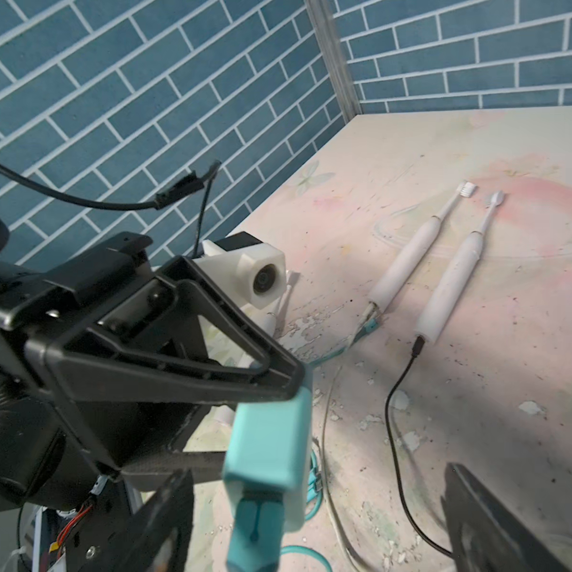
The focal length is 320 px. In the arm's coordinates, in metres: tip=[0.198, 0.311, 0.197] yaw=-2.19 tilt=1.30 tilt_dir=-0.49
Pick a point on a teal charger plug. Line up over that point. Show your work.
Teal charger plug: pixel (269, 446)
Where the gripper would land: below the picture
Error right in the picture ≈ -0.017 m
Error up in the picture ≈ 0.012 m
Picture right, in the arm's axes = (cos(yaw), sin(yaw)) = (cos(-2.19), sin(-2.19)) = (-0.580, -0.814)
Picture up, in the arm's axes = (-sin(yaw), cos(yaw)) = (0.814, -0.580)
Move = error right * picture right + error up * picture up = -0.017 * (-0.580, -0.814) + 0.012 * (0.814, -0.580) = (0.020, 0.007) m
Target = tip + move = (0.198, 0.311) + (0.020, 0.007) = (0.218, 0.318) m
Distance to move = sqrt(0.020^2 + 0.007^2) = 0.021 m
Already lined up (within 0.02 m)? 0.021 >= 0.02, so no
